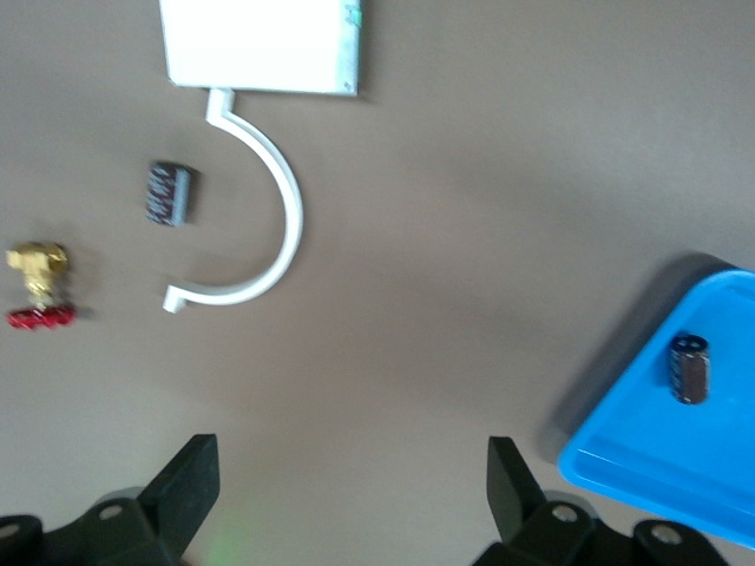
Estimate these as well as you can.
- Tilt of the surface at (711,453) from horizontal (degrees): 1 deg
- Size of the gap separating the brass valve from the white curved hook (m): 0.10 m
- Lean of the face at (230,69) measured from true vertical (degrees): 89 deg
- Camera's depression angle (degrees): 66 deg
